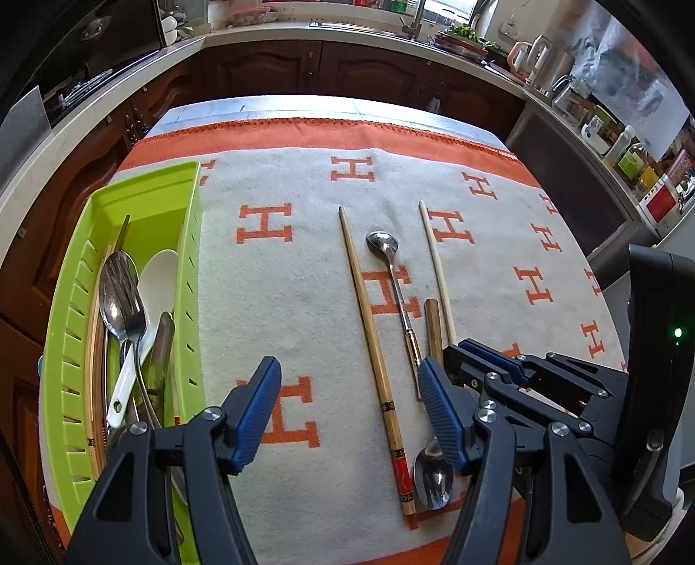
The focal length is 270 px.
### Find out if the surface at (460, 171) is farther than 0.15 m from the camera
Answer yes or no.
yes

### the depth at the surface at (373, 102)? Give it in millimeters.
387 mm

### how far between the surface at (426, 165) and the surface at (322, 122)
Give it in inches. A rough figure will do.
6 in

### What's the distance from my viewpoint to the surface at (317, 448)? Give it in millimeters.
136 mm

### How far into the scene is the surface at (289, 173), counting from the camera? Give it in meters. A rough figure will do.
0.24 m

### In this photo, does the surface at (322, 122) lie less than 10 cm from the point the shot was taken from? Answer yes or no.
no

